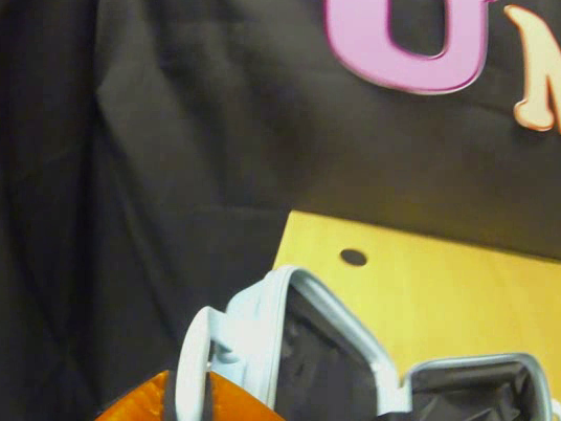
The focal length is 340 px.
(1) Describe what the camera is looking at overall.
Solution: An open container or bag with pale edging and a dark interior sits at the bottom of the view, with orange parts at the lower left. Behind it is a yellow board with a hole in it. Dark cloth fills much of the background, and parts of colourful letter shapes show at the top right.
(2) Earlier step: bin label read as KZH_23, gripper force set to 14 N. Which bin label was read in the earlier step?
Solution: KZH_23
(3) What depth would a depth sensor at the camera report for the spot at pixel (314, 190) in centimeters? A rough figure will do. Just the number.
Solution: 69
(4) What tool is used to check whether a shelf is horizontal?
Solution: A spirit level
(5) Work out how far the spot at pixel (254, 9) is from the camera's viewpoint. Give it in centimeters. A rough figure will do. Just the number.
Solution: 48
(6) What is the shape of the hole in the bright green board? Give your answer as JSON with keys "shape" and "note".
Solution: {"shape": "round or oval", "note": "The board with the hole is yellow, not bright green."}
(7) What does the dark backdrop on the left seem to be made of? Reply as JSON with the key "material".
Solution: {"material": "fabric"}
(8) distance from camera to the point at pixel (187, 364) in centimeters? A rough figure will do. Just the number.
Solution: 12
